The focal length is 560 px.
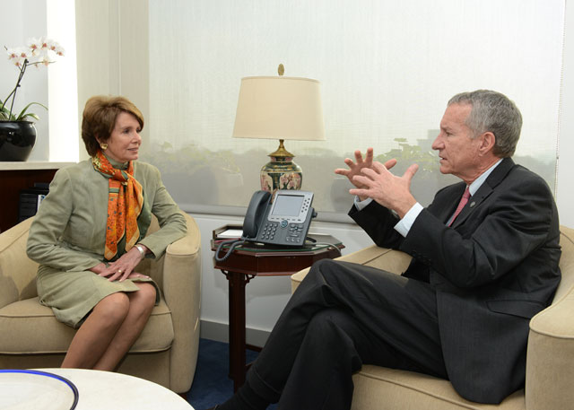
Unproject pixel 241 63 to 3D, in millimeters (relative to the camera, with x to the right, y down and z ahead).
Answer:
(-251, -787, 3082)

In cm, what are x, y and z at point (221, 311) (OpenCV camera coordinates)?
(-39, 63, 326)

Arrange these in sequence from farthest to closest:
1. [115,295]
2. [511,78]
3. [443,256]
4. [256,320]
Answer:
[256,320], [511,78], [115,295], [443,256]

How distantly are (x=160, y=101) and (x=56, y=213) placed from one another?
51.5 inches

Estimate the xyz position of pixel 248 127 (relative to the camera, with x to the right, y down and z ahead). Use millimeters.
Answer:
(-167, -338, 2436)

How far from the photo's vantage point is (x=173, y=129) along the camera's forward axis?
3.32 m

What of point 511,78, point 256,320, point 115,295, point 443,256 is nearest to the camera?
point 443,256

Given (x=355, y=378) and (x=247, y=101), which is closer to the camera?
(x=355, y=378)

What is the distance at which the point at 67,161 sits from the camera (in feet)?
11.3

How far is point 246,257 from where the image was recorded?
7.38 ft

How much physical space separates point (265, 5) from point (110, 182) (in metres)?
1.33

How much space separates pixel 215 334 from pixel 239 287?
0.99m

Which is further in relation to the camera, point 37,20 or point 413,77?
point 37,20

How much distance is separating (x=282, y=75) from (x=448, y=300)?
4.43 feet

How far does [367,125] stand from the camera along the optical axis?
2807 millimetres

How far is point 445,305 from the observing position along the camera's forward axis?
1690mm

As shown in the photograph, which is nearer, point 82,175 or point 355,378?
point 355,378

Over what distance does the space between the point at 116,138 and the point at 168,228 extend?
0.45 m

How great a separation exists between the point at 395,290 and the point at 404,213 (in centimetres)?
25

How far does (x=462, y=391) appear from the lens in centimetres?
150

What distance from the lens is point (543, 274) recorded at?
1.74 metres

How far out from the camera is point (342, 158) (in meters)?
2.90

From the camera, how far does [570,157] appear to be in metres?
2.35
